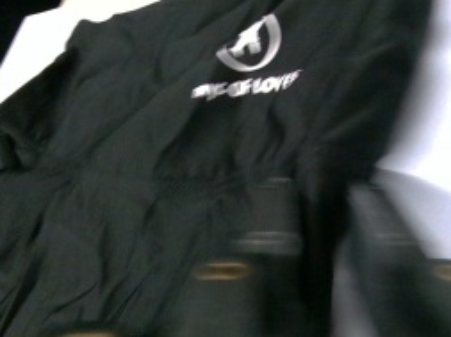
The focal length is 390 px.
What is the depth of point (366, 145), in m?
0.14
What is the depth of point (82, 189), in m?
0.23
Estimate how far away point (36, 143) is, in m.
0.28
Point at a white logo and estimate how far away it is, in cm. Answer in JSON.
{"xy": [250, 41], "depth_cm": 20.1}
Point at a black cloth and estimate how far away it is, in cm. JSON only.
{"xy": [150, 131], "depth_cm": 21.3}
